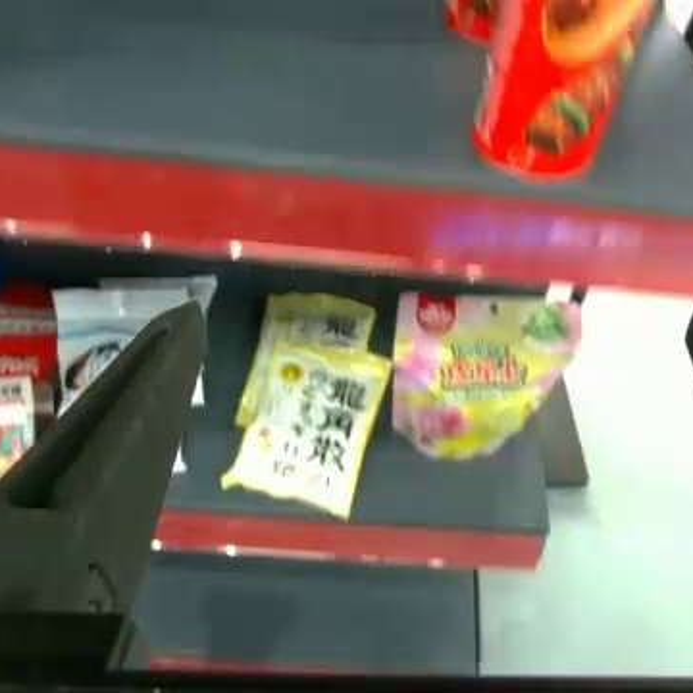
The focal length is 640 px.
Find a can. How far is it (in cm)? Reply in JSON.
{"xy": [564, 41], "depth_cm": 25.5}
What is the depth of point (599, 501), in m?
1.262
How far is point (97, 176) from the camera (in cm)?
28.8
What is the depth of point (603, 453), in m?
1.331
